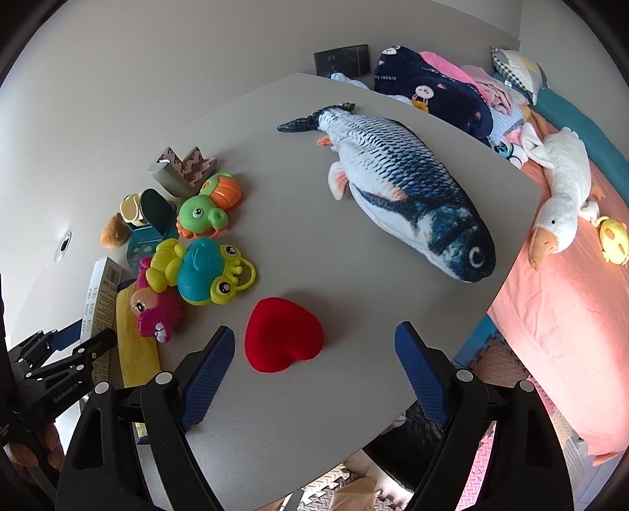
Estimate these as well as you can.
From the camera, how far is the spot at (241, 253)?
18.6 centimetres
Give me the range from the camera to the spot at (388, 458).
55.5 centimetres
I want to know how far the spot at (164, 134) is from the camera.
32.1 centimetres
